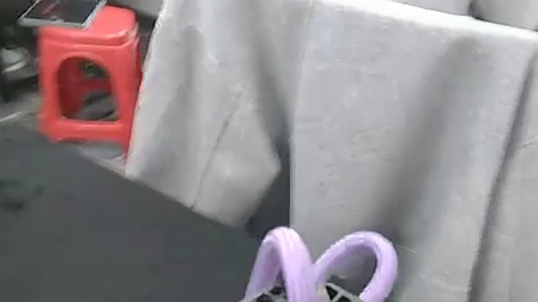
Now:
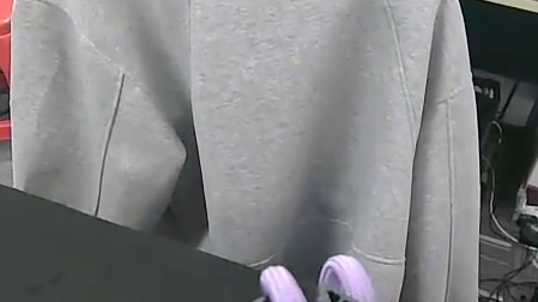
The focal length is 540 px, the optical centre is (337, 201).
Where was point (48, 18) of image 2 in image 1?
[184, 38]
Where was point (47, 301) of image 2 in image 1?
[158, 277]
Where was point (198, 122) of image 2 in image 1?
[297, 141]
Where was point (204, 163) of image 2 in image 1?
[296, 178]
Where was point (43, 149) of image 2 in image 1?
[158, 149]
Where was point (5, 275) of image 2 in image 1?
[125, 251]
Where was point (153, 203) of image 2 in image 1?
[244, 208]
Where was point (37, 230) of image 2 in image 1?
[153, 217]
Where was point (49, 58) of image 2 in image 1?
[178, 71]
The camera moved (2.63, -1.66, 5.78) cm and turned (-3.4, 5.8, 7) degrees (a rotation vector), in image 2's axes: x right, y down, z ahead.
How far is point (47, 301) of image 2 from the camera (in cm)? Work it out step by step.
Same point in image 1: (158, 277)
Lens distortion: small
Corrected for the turn = (158, 277) rotated by (3.4, -5.8, -7) degrees = (106, 272)
Parallax in x = 106 − 47 = 59 px
Pixels from centre = 106 − 337 = -231 px
Depth = (focal length × move right − pixels from centre × move ahead) ÷ parallax = (540 × 2.63 − (-231) × 5.78) ÷ 59 = (1420.2 − (-1335.18)) ÷ 59 = 2755.38 ÷ 59 = 46.7 cm
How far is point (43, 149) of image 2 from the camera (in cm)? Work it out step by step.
Same point in image 1: (158, 149)
Lens distortion: small
Corrected for the turn = (158, 149) rotated by (3.4, -5.8, -7) degrees = (86, 140)
Parallax in x = 86 − 43 = 43 px
Pixels from centre = 86 − 337 = -251 px
Depth = (focal length × move right − pixels from centre × move ahead) ÷ parallax = (540 × 2.63 − (-251) × 5.78) ÷ 43 = (1420.2 − (-1450.78)) ÷ 43 = 2870.98 ÷ 43 = 66.8 cm
